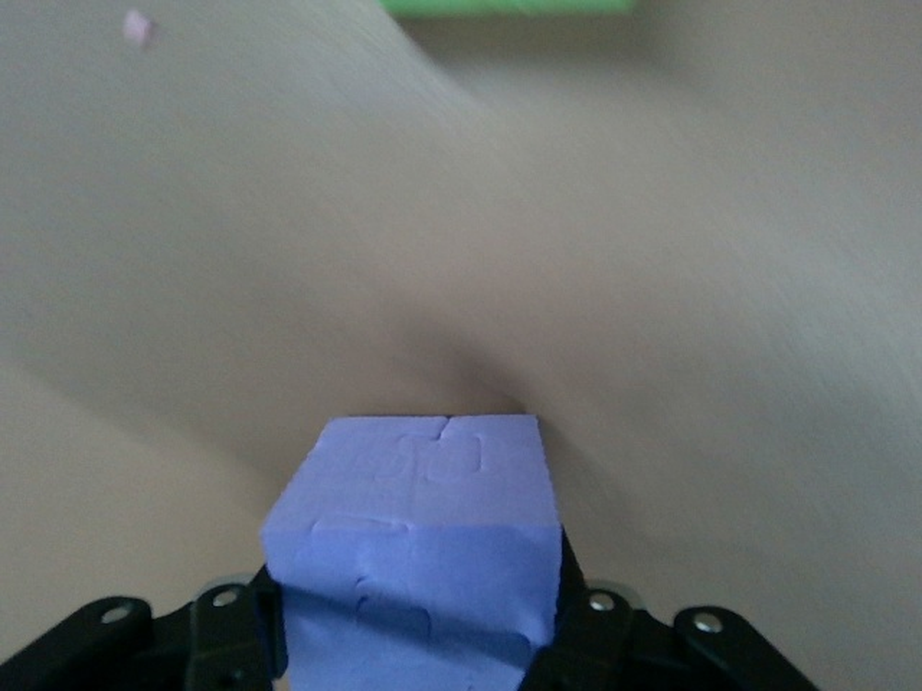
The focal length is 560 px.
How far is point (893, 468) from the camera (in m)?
0.161
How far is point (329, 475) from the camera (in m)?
0.130
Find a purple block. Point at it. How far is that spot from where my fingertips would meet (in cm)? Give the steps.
Where the fingertips would meet: at (430, 562), depth: about 16.4 cm
Purple block: at (411, 539), depth: about 10.9 cm
Forward = object depth - fingertip depth = 10.9 - 16.4 = -5.5 cm
Right of the fingertips: about 0.0 cm
Down from the fingertips: about -2.6 cm
Straight-line distance = sqrt(forward^2 + right^2 + down^2) = sqrt((-5.5)^2 + 0.0^2 + (-2.6)^2) = 6.1 cm
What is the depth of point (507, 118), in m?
0.149
